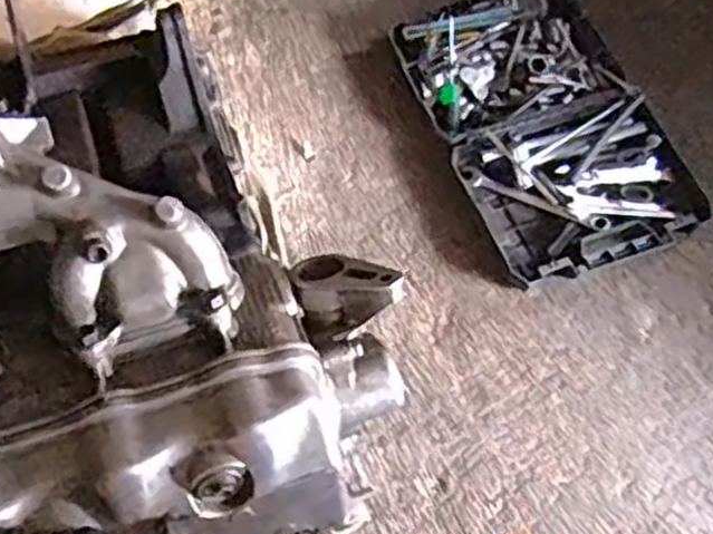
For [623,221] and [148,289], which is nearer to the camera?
[148,289]

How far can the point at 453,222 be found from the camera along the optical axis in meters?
1.57

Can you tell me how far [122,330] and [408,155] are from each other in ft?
3.95

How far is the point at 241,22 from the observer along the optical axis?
5.857 ft

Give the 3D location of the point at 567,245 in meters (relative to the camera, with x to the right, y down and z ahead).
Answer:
(0.382, -0.038, 1.534)

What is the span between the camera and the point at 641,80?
65.70 inches

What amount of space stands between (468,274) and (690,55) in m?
0.65

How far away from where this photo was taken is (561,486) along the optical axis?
1.38m

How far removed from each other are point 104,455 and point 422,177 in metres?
1.22

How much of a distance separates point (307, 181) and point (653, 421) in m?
0.75

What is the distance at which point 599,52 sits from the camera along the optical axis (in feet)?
5.58

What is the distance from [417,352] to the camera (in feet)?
4.86

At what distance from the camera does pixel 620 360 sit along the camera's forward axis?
1477 millimetres

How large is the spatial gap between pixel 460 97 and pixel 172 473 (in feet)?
4.34

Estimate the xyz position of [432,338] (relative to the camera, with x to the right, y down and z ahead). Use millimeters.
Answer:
(133, 125, 1490)

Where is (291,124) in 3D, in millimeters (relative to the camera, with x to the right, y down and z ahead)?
(-127, -281, 1674)

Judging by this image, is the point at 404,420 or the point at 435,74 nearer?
the point at 404,420

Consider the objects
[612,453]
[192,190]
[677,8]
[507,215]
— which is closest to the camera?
[192,190]

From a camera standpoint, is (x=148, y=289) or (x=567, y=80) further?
(x=567, y=80)

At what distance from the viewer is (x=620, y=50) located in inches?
66.84

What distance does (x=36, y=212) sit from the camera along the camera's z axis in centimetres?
47.6

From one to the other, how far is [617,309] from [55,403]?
1.22 metres

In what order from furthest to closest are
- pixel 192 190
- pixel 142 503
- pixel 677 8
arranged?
1. pixel 677 8
2. pixel 192 190
3. pixel 142 503
